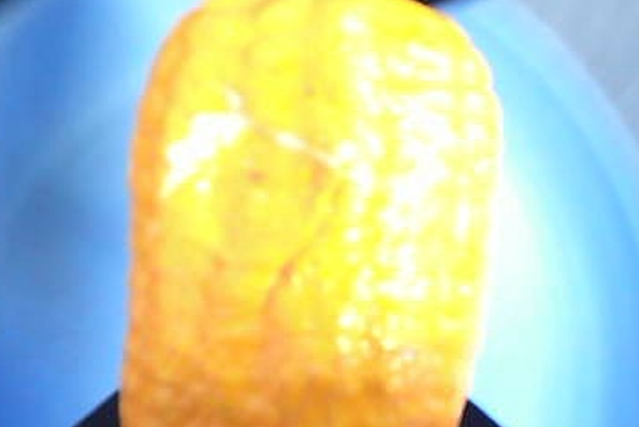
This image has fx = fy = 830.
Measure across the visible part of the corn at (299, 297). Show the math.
True span: about 3.8 cm
Opposite edges: (130, 289), (481, 307)
Apparent span = sqrt((481 - 130)^2 + (307 - 289)^2) = 351 px
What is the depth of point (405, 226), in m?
0.084
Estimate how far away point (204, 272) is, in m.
0.083
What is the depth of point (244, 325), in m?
0.082
